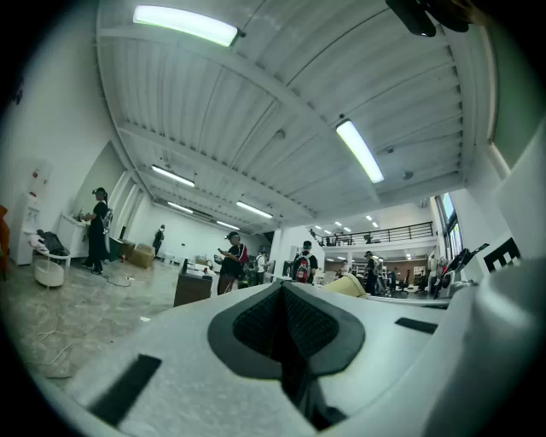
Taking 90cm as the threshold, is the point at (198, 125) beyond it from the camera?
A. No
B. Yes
B
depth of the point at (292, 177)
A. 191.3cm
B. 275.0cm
B
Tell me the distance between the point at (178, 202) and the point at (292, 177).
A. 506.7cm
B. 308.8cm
A
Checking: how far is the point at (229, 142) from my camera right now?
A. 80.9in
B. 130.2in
A
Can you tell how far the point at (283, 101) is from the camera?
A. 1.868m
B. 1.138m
B
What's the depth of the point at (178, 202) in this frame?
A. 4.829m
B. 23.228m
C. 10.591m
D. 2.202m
A
